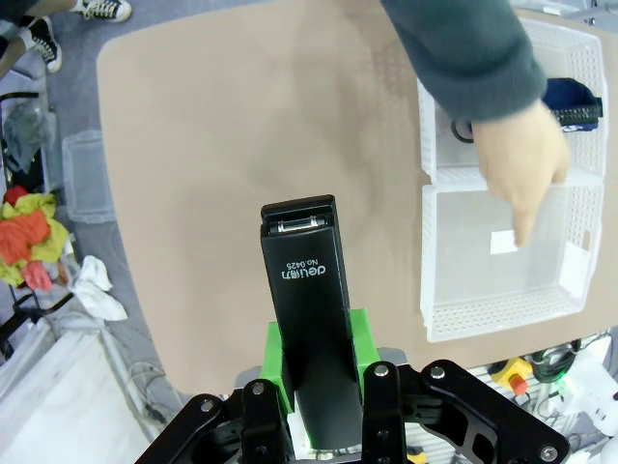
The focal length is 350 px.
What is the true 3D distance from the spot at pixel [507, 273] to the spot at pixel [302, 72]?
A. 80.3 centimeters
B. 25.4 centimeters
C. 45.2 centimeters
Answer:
C
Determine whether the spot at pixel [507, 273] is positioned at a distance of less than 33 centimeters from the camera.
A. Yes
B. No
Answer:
B
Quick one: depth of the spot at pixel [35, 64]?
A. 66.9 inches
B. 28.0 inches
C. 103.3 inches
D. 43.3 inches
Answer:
D
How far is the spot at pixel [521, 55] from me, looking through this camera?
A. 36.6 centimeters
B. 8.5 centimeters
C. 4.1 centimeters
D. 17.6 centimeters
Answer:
D
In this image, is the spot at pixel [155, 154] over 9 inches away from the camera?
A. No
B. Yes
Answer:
B
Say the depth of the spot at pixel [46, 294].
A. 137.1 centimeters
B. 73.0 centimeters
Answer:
A
